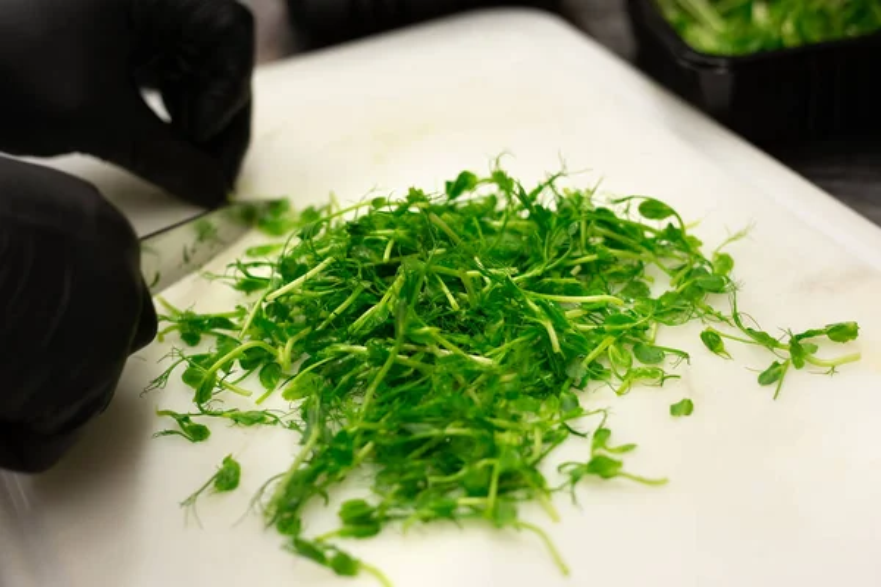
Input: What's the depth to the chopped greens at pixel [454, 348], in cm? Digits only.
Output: 40.4
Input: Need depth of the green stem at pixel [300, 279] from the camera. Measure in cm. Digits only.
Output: 43.7
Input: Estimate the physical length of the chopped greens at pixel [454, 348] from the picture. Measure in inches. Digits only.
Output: 9.3
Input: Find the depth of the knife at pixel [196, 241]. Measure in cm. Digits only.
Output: 49.7
